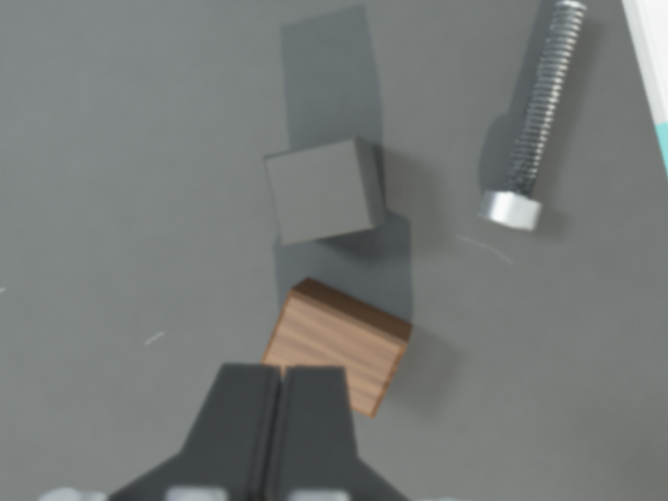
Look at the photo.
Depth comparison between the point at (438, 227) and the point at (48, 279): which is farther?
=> The point at (48, 279).
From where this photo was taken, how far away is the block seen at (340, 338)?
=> 0.151 m.
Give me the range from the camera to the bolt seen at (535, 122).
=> 0.146 m.
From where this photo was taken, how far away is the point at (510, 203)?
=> 0.145 m.
